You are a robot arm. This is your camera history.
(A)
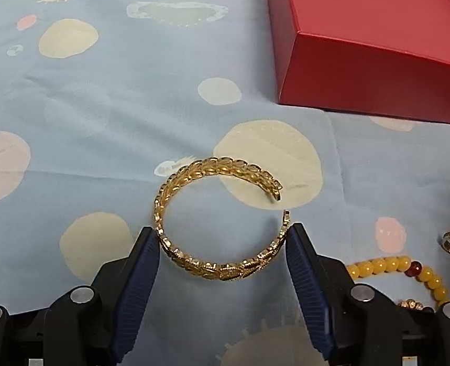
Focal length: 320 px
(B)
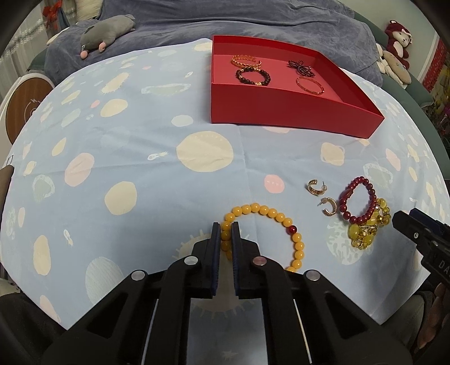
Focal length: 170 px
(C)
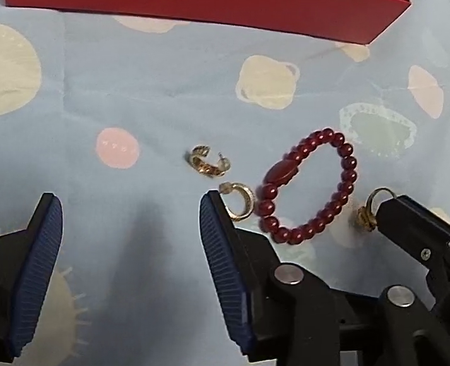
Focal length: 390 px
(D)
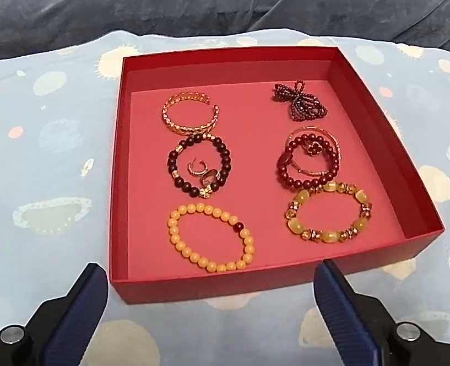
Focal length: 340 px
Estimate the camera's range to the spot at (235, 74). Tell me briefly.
Depth: 365 mm.
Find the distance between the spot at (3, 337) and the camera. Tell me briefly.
Roughly 66 mm from the viewpoint.
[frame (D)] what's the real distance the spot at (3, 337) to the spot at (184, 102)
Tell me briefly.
314 mm
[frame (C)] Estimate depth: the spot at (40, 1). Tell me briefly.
Roughly 157 mm from the viewpoint.
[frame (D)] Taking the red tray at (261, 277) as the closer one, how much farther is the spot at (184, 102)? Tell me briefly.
It's 141 mm farther away.
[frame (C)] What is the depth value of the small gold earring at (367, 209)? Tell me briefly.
Roughly 203 mm.
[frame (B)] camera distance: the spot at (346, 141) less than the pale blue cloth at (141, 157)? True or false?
False
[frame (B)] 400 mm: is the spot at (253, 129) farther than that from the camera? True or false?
False
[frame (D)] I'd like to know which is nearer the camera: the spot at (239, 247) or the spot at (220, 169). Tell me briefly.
It looks like the spot at (239, 247) is nearer.
